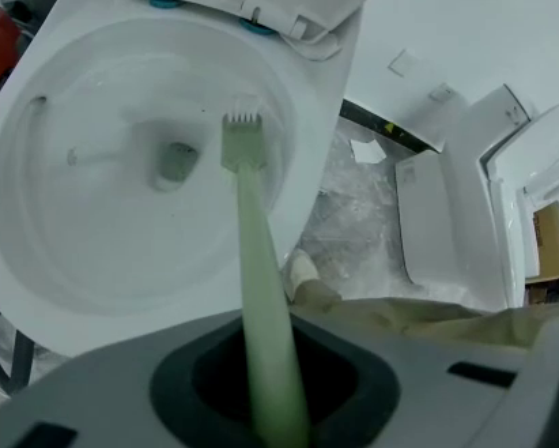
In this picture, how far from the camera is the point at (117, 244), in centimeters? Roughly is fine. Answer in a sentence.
The distance between the lens and the point at (117, 244) is 20 cm.
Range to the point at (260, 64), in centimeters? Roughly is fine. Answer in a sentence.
Looking through the camera, the point at (260, 64) is about 22 cm away.
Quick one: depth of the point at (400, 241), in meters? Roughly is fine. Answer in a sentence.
The z-distance from the camera to the point at (400, 241) is 0.84 m.
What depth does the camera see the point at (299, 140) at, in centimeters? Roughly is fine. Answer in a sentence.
The camera sees the point at (299, 140) at a depth of 20 cm.
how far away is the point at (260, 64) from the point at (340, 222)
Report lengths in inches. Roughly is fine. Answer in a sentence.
A straight line from the point at (340, 222) to the point at (260, 64) would be 24 in long.
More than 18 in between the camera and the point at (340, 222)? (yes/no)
yes
